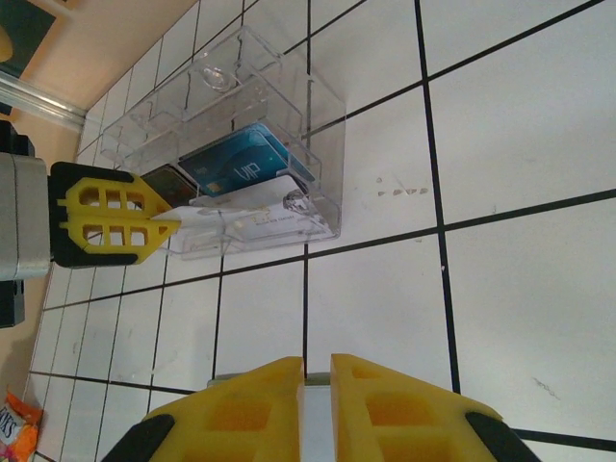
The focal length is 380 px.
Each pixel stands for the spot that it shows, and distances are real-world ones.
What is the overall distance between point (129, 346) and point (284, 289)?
24.0cm

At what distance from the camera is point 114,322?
1.496 feet

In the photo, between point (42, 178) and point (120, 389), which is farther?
point (120, 389)

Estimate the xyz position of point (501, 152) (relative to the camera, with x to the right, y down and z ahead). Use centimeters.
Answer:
(10.2, -4.3, 19.9)

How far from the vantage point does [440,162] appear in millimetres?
221

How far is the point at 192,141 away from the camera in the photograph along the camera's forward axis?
1.393ft

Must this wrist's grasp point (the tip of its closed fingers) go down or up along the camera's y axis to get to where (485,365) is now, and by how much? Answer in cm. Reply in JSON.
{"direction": "down", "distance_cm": 2.8}

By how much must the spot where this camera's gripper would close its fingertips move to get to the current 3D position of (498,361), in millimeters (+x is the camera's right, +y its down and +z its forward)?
(87, 25, 84)

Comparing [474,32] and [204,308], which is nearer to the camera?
[474,32]

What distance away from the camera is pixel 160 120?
0.499 m

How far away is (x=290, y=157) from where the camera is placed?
23.3 centimetres

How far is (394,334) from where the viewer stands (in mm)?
215

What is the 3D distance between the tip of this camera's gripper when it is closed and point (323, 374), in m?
0.156

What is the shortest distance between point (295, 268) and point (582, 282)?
0.564ft

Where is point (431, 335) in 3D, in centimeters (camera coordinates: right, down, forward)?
(6.6, 5.3, 20.1)

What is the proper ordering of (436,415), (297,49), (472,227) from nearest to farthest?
(436,415)
(472,227)
(297,49)

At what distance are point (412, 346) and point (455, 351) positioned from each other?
23 millimetres

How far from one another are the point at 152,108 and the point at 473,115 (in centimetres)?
45.5

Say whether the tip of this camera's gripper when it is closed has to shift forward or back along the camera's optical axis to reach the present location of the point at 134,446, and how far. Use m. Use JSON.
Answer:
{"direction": "back", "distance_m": 0.037}

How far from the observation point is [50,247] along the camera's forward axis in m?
0.177

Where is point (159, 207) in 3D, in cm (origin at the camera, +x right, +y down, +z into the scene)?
(-8.6, -1.6, 22.0)

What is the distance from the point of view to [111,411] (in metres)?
0.408

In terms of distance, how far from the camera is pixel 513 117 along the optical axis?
0.653ft

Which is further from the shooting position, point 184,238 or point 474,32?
point 184,238

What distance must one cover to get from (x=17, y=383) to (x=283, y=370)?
0.795m

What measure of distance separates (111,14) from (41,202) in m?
0.560

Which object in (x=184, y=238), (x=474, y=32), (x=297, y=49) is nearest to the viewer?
(x=474, y=32)
